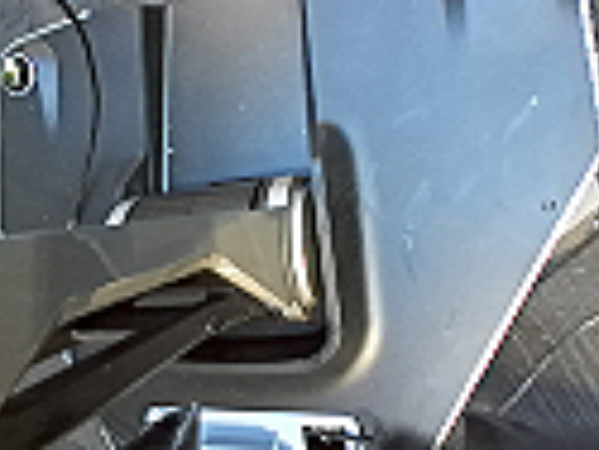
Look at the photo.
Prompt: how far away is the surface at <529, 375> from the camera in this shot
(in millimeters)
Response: 604 mm

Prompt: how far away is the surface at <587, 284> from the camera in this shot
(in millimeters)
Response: 590 mm

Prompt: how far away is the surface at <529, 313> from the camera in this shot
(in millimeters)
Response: 608 mm

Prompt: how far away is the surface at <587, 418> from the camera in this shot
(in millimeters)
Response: 590 mm

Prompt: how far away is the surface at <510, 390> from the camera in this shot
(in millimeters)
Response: 613 mm

